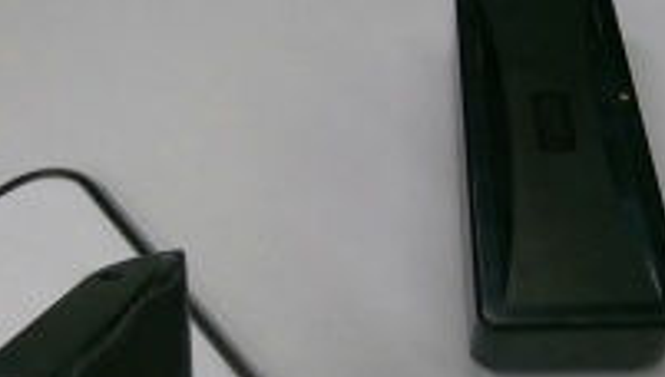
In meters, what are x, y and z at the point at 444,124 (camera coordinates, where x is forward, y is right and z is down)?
(0.229, 0.036, -0.020)

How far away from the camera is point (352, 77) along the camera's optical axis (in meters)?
0.25

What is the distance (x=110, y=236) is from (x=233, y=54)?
82 mm

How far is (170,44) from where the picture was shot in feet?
0.89

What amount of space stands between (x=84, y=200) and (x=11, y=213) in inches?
0.88

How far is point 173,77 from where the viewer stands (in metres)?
0.26

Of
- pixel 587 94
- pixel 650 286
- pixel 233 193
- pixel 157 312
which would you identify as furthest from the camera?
pixel 233 193

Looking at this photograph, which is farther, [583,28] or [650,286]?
[583,28]

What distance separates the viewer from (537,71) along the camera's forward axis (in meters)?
0.20

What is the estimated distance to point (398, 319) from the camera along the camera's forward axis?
191 mm

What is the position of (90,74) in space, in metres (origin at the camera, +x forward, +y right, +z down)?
(0.267, -0.084, -0.040)

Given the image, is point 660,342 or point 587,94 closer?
point 660,342

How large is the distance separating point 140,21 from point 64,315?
0.22m

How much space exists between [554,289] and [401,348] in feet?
0.14

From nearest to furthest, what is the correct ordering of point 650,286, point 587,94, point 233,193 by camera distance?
point 650,286, point 587,94, point 233,193

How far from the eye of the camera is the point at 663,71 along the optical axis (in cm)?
23.3

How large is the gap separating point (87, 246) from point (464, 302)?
11.1cm

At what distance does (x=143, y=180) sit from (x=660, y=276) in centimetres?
15.5

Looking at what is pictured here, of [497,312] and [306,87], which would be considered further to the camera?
[306,87]

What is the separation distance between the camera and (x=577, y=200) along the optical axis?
0.579 ft

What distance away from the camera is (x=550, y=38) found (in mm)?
210

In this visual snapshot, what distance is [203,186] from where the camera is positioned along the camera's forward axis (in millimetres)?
228

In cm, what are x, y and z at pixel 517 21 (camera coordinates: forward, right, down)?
(21.6, 5.6, -5.0)
